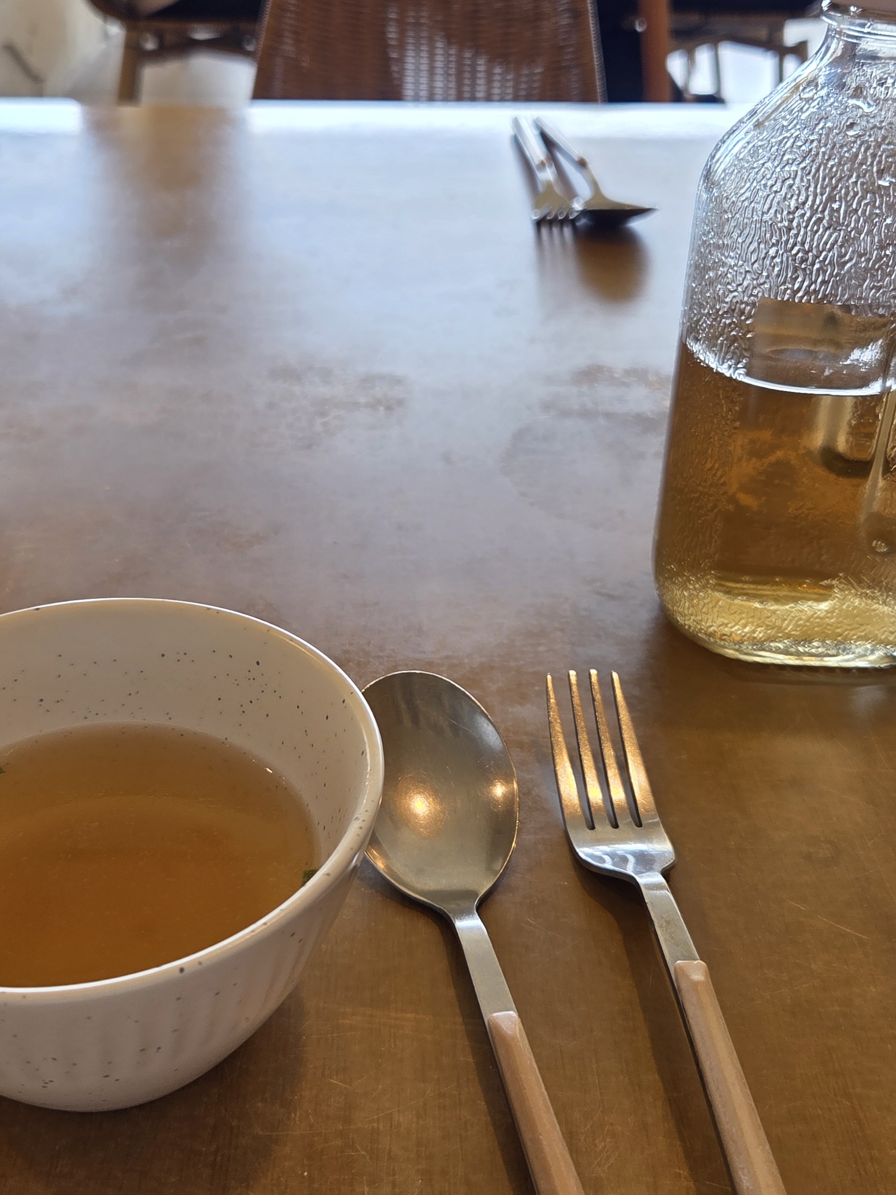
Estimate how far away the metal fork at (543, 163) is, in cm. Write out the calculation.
Edges: (527, 117), (552, 221)
Physical size parallel to the image plane ≈ 6.0 cm
Size in the image = √((552 − 527)² + (221 − 117)²) = 107 px
Focal length ≈ 1340 px
Depth = focal length × physical size / size in the image = 1340 × 6.0 / 107 = 75.1 cm
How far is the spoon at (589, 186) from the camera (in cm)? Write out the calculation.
Edges: (535, 119), (648, 213)
Physical size parallel to the image plane ≈ 8.1 cm
Size in the image = √((648 − 535)² + (213 − 119)²) = 147 px
Depth = focal length × physical size / size in the image = 1340 × 8.1 / 147 = 73.8 cm
